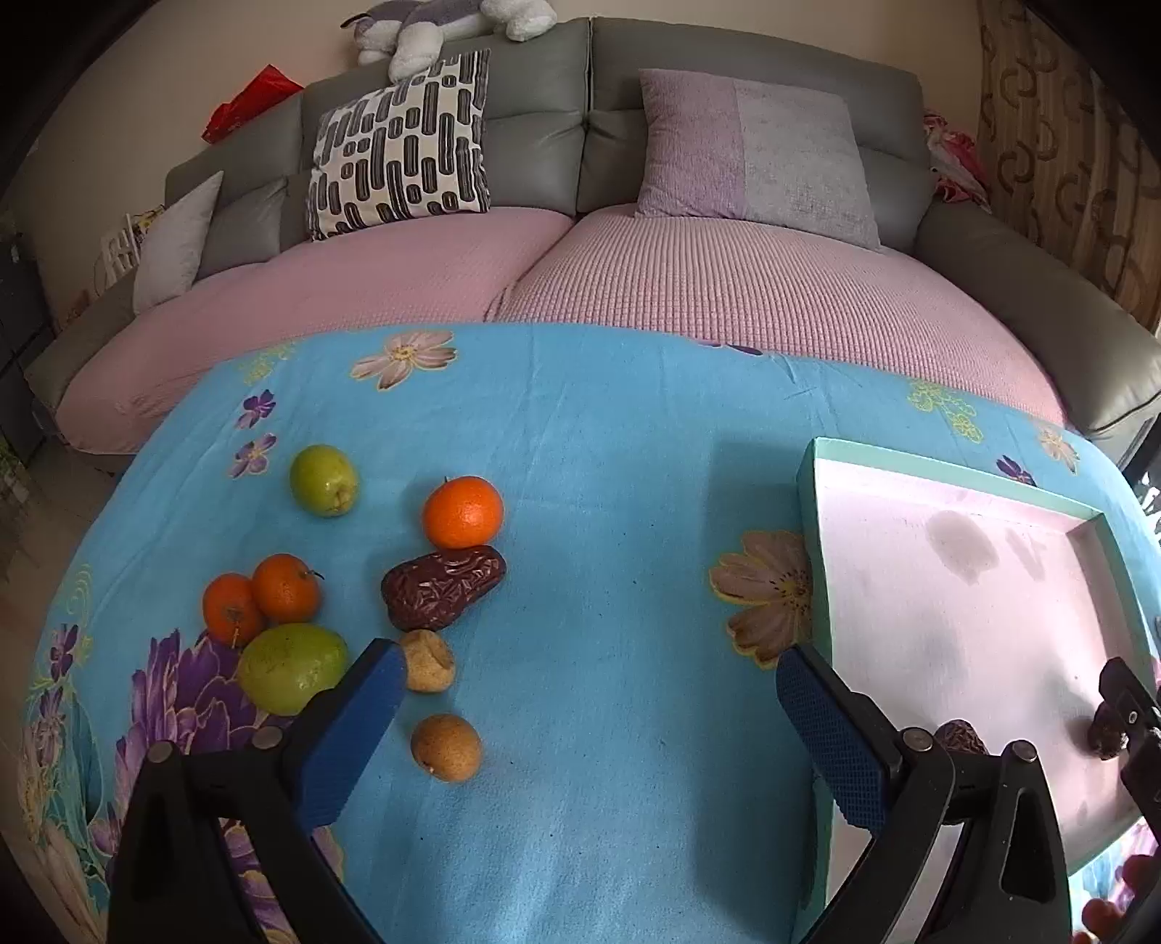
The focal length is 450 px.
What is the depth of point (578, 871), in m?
0.115
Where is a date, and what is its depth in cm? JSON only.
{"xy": [425, 591], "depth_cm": 16.6}
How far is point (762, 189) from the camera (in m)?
0.497
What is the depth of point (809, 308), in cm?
35.8
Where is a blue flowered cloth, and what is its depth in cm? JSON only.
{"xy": [638, 798], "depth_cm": 13.2}
